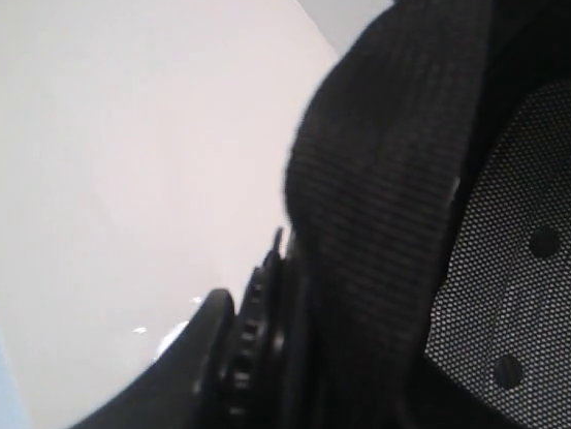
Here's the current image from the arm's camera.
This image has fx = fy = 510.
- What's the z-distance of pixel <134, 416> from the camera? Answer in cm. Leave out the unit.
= 7.0
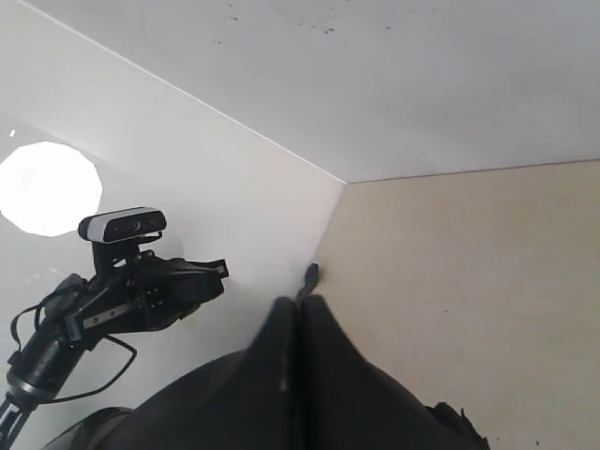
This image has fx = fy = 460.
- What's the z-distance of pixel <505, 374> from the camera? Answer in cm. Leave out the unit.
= 51.0
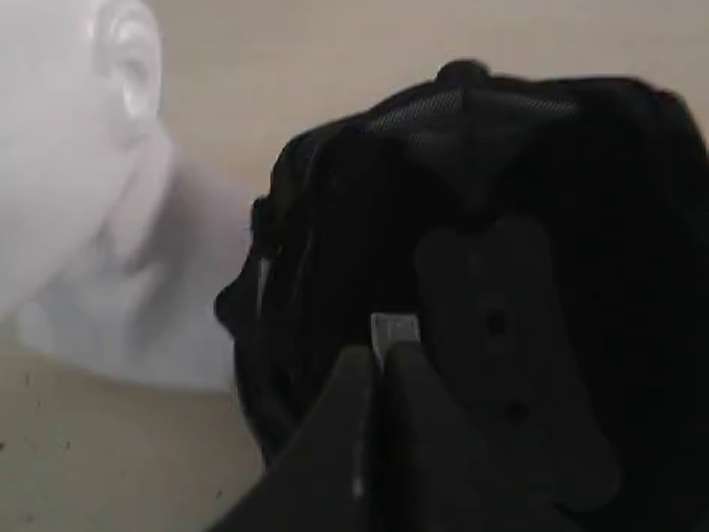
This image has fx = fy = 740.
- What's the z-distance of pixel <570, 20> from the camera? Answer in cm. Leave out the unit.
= 59.2
